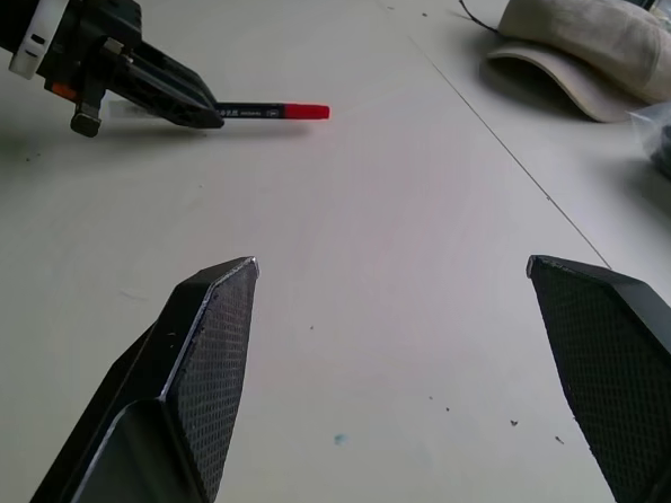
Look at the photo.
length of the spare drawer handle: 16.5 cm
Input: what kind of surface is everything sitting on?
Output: a smooth, pale tabletop
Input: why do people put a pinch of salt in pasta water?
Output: it seasons the pasta while it cooks.
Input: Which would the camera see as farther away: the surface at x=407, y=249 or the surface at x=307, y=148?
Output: surface at x=307, y=148
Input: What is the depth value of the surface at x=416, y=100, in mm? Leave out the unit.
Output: 385
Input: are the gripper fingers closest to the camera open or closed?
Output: they're open, with a wide gap between them.
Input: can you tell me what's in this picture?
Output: a pale table seen between two dark gripper fingers, with another black gripper by a red-tipped marker at the upper left and a beige cap at the upper right.
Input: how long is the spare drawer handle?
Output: 16.5 cm
